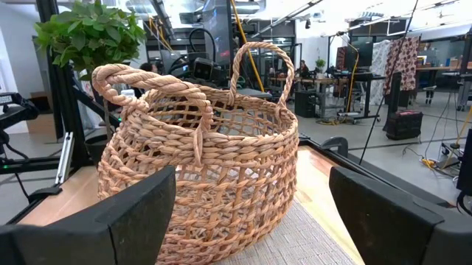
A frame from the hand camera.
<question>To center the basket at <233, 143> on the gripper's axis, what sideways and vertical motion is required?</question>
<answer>1.2 centimeters to the left, 4.0 centimeters down.</answer>
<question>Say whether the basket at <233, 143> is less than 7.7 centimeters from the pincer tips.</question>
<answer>No.</answer>
